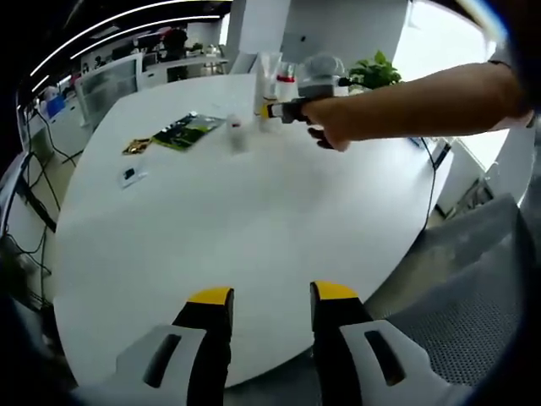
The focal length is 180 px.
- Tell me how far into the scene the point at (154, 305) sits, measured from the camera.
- 0.136 m.
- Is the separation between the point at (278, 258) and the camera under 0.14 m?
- Nope.
